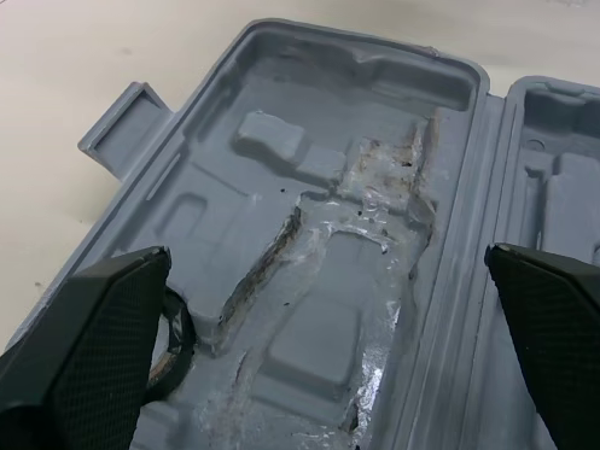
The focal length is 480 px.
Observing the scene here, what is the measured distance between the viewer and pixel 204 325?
0.151 meters

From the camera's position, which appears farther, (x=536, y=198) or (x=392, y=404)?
(x=536, y=198)

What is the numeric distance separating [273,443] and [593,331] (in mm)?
98

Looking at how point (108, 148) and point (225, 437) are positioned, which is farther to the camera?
point (108, 148)

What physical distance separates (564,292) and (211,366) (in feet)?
0.358

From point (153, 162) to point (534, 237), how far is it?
147 millimetres

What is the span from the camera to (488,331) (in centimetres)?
14.9

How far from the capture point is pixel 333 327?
6.13 inches

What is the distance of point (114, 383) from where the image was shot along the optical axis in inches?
2.84

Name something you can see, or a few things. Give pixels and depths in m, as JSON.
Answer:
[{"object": "open tool case", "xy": [307, 233], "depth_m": 0.177}]

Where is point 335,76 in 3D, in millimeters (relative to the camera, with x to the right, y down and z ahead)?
(17, -73, 233)

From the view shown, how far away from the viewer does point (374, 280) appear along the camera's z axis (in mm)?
165

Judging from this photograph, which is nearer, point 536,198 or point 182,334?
point 182,334

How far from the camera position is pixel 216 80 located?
212 mm

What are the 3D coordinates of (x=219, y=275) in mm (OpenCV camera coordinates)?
(-29, 18, 166)

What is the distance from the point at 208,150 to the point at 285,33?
0.076m

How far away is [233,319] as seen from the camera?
0.158 meters

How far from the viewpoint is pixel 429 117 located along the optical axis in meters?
0.211
